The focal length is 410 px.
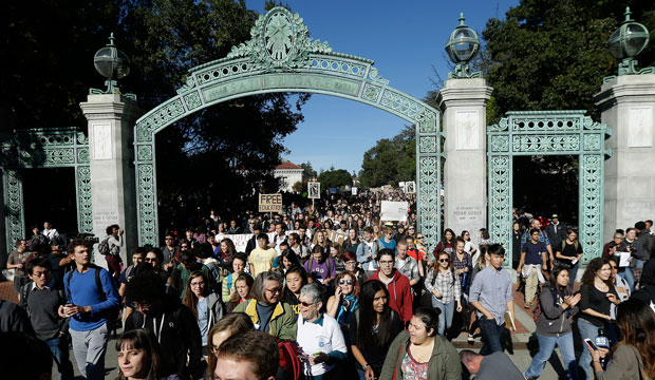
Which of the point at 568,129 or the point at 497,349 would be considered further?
the point at 568,129

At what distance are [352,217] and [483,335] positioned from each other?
1145 centimetres

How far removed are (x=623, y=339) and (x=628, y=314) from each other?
22cm

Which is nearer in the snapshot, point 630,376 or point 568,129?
point 630,376

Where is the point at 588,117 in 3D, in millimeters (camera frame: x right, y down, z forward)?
(6123, -1695, 9711)

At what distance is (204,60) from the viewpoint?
848 inches

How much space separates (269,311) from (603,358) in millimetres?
3108

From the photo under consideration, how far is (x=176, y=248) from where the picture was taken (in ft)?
29.8

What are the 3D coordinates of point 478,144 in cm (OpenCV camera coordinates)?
(352, -107, 969)

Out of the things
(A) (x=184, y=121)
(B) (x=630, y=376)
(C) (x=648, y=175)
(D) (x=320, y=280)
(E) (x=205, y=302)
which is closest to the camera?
(B) (x=630, y=376)

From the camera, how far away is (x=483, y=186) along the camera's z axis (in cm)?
974

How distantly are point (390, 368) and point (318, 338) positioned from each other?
2.29 ft

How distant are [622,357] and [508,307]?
7.83 ft

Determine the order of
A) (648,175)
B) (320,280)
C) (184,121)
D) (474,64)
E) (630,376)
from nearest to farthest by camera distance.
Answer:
(630,376)
(320,280)
(648,175)
(184,121)
(474,64)

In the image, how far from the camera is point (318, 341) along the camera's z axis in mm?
3855

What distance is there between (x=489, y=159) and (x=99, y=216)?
384 inches

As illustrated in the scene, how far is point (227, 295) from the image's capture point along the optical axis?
20.0 ft

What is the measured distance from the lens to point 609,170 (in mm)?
9906

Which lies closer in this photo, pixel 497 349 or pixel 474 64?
pixel 497 349

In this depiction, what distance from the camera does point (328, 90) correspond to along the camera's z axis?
10758mm

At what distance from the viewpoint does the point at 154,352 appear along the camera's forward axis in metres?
3.02

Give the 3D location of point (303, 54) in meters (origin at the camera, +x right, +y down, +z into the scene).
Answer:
(-0.61, -3.48, 10.64)

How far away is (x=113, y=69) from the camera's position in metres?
10.4
